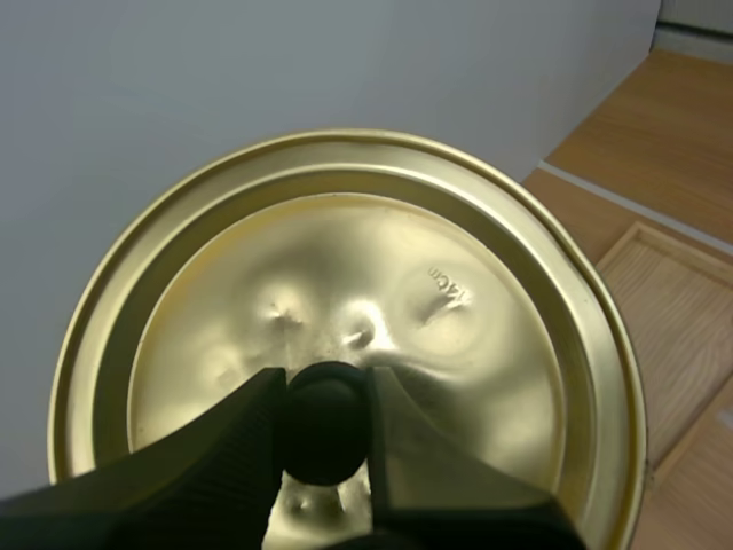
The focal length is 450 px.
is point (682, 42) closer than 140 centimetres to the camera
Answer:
yes
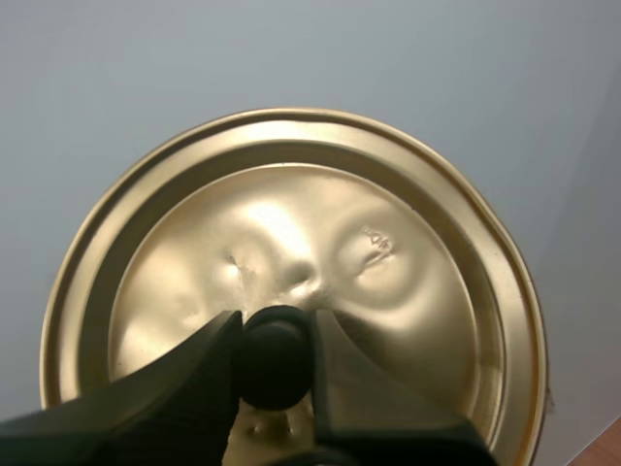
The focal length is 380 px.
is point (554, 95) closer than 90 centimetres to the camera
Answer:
yes
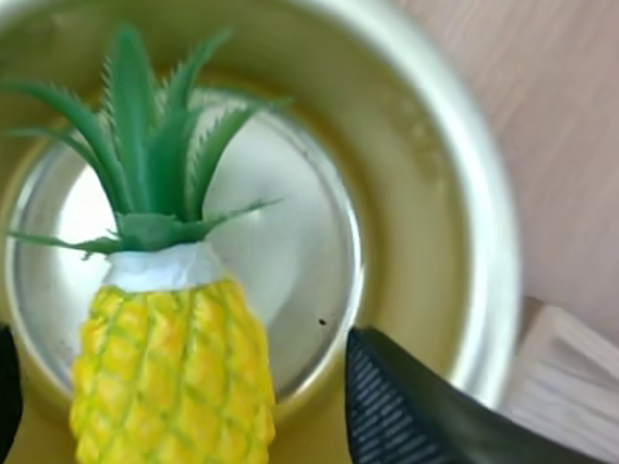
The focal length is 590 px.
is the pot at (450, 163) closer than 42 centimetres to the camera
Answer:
yes
